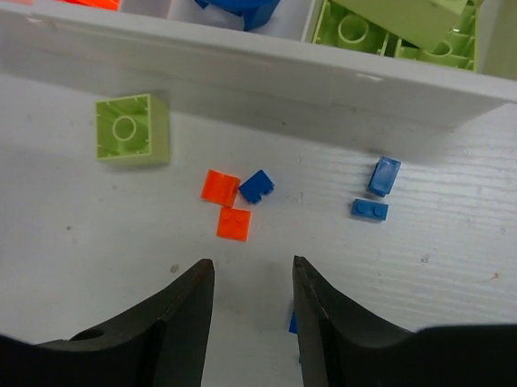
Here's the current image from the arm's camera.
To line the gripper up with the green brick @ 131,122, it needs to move 0.062 m to the left.
